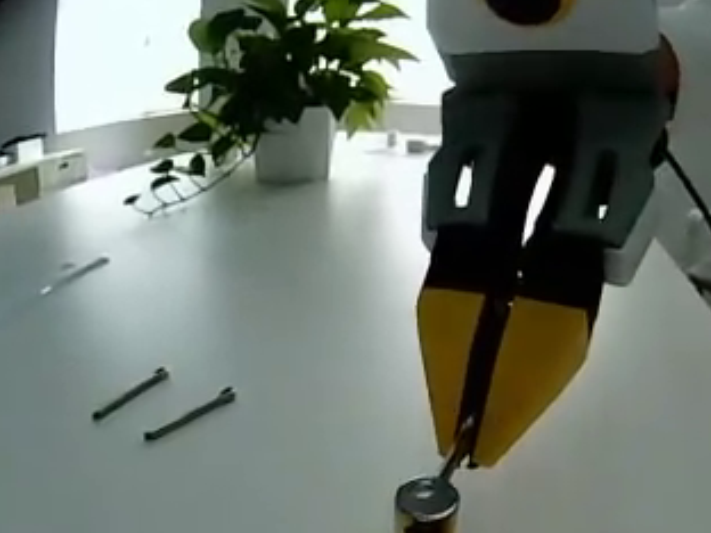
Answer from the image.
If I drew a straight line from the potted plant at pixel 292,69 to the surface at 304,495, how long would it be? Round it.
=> 70 cm
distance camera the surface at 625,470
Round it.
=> 17 cm
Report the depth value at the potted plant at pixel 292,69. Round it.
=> 73 cm
